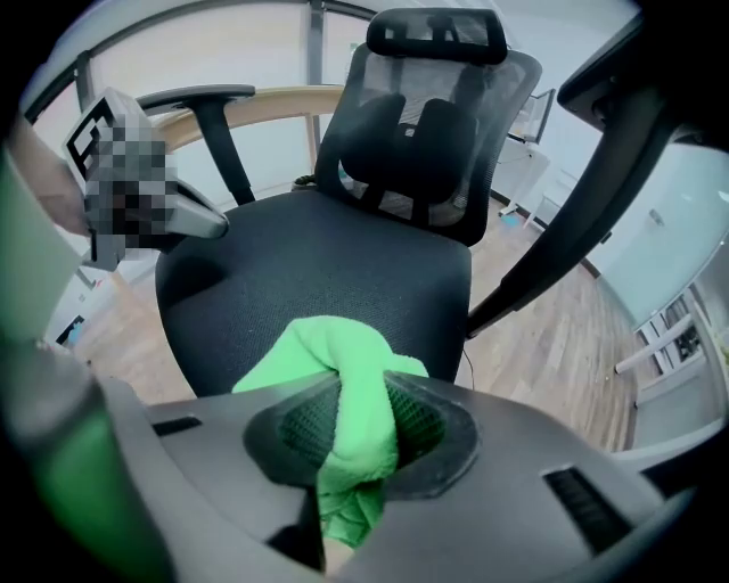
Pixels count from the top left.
Q: Is it the case that pixel (432, 322) is closer to the camera than pixel (428, 268)?
A: yep
Q: Say how much deeper pixel (301, 200) sits than pixel (275, 337).
A: 0.225 meters
Q: So which is further, pixel (363, 226) or pixel (220, 245)?
A: pixel (363, 226)
Q: So how far away from us is pixel (390, 300) in this picture?
A: 0.178 meters
Q: What's the as-the-crow-flies distance from pixel (432, 322) to pixel (363, 226)?
A: 0.224 meters
